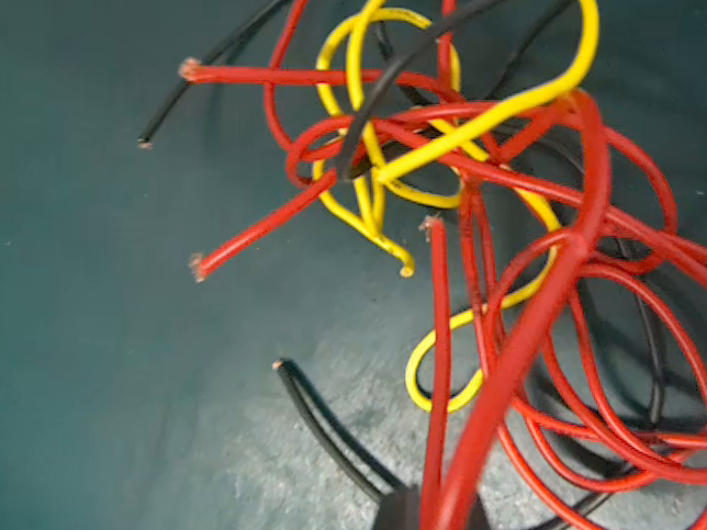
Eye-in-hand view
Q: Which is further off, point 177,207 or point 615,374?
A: point 177,207
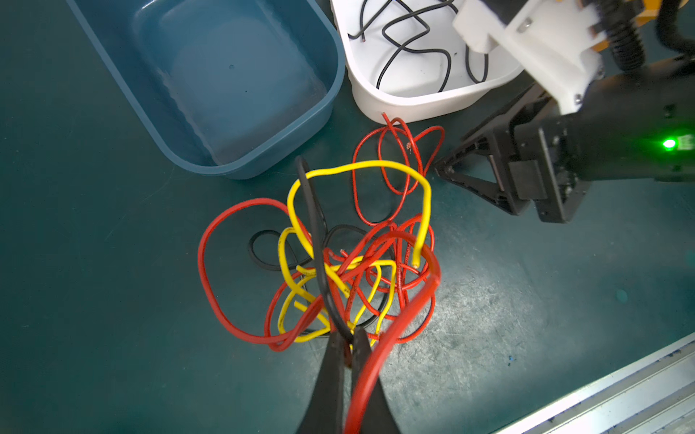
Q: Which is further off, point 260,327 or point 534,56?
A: point 260,327
